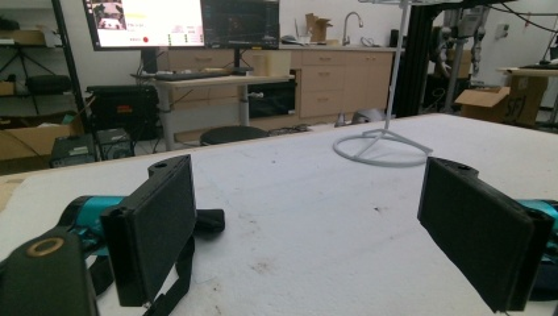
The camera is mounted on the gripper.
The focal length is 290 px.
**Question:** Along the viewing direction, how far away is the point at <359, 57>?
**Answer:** ~305.5 centimetres

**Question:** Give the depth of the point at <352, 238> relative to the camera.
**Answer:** ~22.0 centimetres

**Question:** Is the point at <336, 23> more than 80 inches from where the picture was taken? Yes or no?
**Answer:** yes

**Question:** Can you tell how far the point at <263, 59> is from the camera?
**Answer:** ~164.4 centimetres

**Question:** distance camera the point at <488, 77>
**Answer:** ~357.7 centimetres

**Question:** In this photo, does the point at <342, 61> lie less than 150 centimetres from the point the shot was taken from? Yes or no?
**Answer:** no

